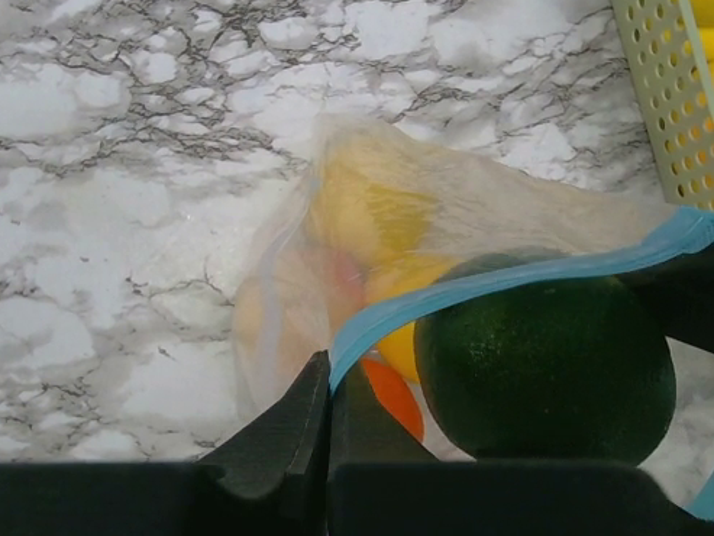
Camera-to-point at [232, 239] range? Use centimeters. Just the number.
38.5
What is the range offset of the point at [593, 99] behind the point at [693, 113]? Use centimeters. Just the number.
6.5
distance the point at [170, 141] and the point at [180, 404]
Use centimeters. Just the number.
17.8
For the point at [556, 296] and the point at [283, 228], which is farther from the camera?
point at [283, 228]
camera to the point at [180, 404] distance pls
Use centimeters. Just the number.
38.0
